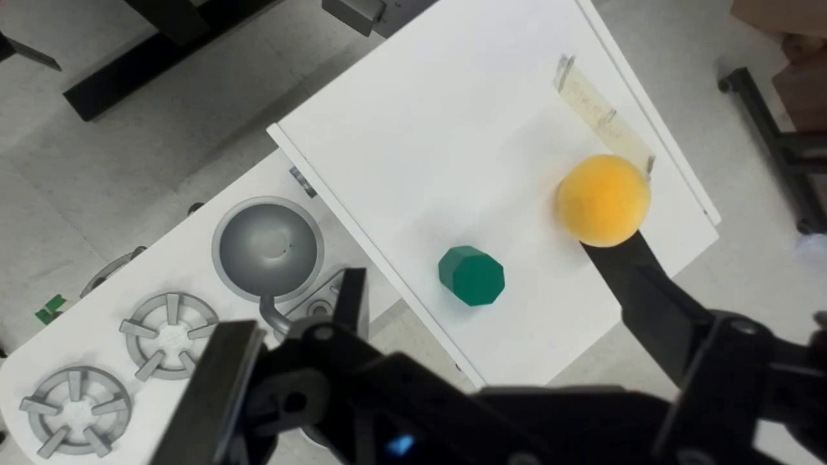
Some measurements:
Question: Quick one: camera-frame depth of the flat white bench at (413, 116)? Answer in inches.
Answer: It's 13.9 in away.

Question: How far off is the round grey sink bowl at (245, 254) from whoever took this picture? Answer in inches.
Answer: 28.2 in or so.

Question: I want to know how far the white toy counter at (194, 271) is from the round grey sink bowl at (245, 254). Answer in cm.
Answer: About 7.4 cm apart.

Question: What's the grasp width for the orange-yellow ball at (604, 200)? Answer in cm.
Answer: Approximately 6.4 cm.

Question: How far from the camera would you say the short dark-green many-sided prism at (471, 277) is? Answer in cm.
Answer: The camera is 33.3 cm from the short dark-green many-sided prism at (471, 277).

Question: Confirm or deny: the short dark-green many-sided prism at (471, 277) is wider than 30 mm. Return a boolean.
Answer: True

